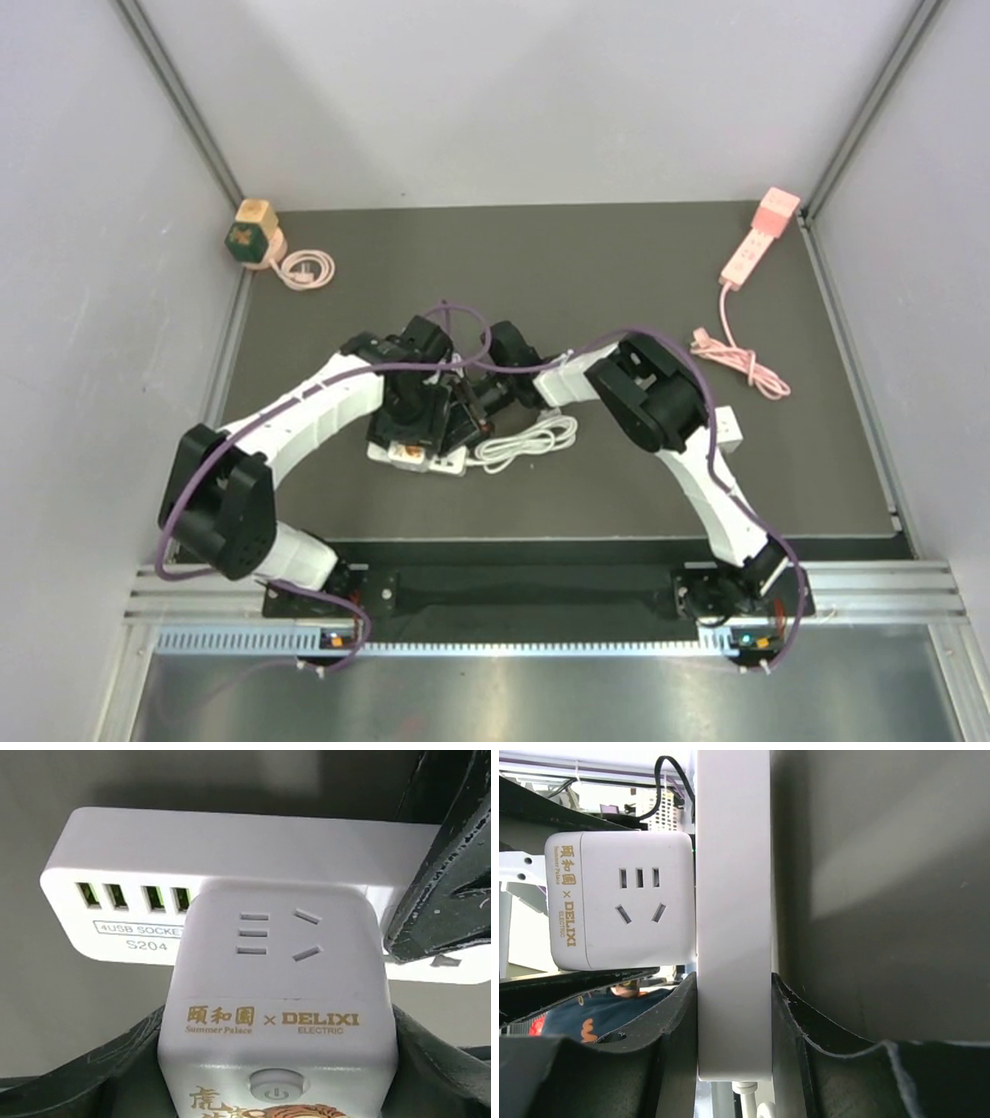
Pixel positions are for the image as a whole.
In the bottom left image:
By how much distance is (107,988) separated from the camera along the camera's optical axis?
248 mm

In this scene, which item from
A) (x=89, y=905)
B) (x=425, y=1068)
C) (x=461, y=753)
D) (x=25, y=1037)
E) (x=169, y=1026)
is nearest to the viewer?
(x=425, y=1068)

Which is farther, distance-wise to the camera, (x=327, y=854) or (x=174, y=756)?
(x=174, y=756)

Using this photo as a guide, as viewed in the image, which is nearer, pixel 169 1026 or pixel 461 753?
pixel 169 1026

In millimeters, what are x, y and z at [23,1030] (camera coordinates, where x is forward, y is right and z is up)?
(279, -131, -57)

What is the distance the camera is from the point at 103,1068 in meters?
0.09

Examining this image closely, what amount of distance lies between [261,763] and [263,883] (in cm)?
5.1

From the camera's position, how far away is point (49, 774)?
176 mm

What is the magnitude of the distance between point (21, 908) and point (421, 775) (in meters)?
0.18

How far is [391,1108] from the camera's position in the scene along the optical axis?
0.381 ft

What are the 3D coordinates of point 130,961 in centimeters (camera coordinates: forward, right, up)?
(17.4, -4.2, -1.0)

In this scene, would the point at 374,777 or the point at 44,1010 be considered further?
the point at 44,1010

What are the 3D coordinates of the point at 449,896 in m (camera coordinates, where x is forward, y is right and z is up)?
(0.124, 0.056, 0.010)

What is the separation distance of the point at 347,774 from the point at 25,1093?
0.14m

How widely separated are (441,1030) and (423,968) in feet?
0.34

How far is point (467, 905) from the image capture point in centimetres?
12.5

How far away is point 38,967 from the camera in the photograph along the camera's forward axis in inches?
9.55

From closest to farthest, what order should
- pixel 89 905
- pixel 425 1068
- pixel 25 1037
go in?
pixel 425 1068 < pixel 89 905 < pixel 25 1037

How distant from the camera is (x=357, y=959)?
121mm

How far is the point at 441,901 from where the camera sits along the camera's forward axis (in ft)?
0.41

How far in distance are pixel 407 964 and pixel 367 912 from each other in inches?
1.62

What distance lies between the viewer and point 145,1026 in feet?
0.40

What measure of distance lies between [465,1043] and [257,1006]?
18.9 centimetres
